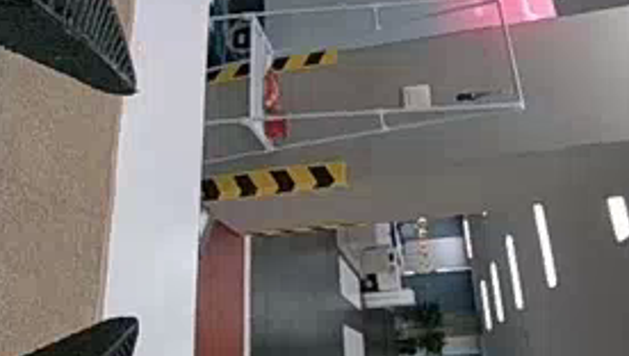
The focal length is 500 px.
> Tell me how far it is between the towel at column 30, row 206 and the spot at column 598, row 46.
About 2.45 m.
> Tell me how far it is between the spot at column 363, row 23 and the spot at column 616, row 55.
About 1.18 m.
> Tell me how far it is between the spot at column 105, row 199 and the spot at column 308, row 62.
About 2.19 m.
